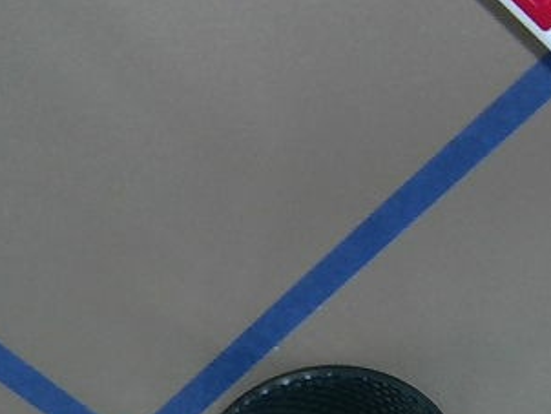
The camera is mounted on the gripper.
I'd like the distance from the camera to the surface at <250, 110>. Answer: 21.5 cm
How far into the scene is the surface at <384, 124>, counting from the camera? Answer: 21.9 cm
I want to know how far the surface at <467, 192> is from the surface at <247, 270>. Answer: 6.3 cm
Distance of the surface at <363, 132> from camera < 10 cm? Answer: No
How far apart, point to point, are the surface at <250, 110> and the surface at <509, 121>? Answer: 6.7 cm
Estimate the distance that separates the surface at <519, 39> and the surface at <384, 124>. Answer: 3.9 cm
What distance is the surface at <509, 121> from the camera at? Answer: 22.0 cm
